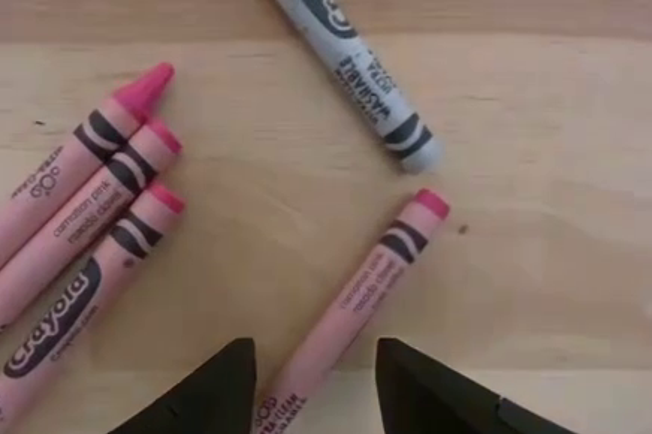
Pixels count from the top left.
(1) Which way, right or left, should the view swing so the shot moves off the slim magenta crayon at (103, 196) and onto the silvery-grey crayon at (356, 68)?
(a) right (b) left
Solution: a
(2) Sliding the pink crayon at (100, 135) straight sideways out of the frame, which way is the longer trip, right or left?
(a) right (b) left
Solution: a
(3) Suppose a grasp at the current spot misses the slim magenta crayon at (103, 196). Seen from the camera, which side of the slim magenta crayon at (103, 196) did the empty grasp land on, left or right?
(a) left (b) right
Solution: b
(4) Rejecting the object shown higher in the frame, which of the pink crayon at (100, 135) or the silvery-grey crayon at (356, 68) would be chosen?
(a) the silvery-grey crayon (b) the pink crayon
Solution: b
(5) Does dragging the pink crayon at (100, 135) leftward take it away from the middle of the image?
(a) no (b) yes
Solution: b
